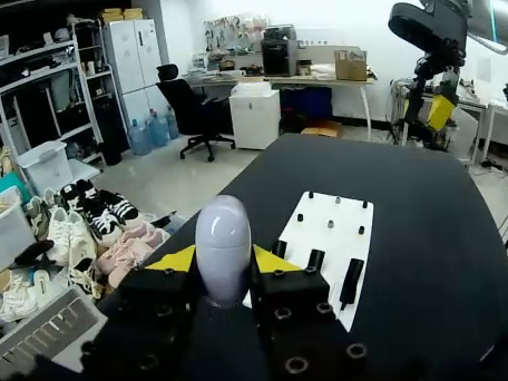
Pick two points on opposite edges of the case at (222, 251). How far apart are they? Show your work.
Real size ≈ 2.3 cm
Opposite edges: (195, 251), (251, 251)
Apparent size = 251 - 195 = 56 px
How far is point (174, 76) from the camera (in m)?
2.089
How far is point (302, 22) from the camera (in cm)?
265.0
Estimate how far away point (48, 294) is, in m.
0.475
